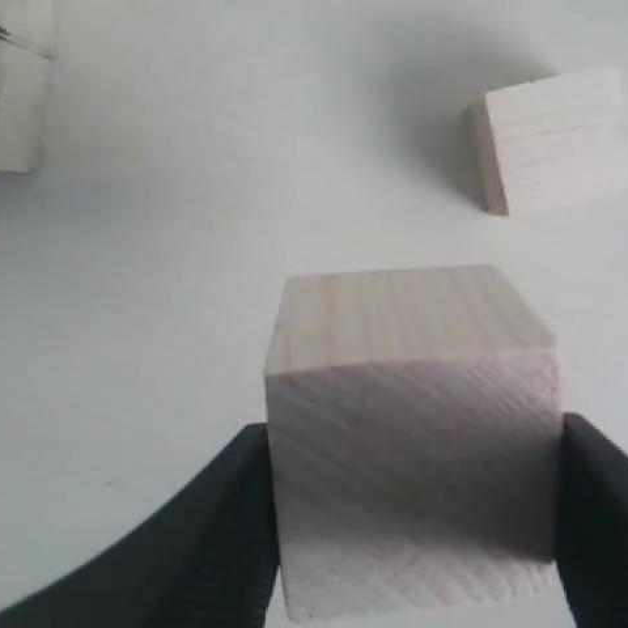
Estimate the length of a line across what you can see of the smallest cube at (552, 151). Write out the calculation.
Physical span: about 3.7 cm
Opposite edges: (538, 80), (564, 207)
Span in pixels = sqrt((564 - 538)^2 + (207 - 80)^2) = 130 px
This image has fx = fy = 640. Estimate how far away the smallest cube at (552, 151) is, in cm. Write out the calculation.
Depth = focal length * physical span / span in pixels = 640 * 3.7 / 130 = 18.2 cm
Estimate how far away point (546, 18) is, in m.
0.224
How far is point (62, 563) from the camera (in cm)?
25.3
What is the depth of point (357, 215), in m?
0.234
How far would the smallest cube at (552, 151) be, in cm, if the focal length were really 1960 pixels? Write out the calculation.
Depth = focal length * physical span / span in pixels = 1960 * 3.7 / 130 = 55.8 cm
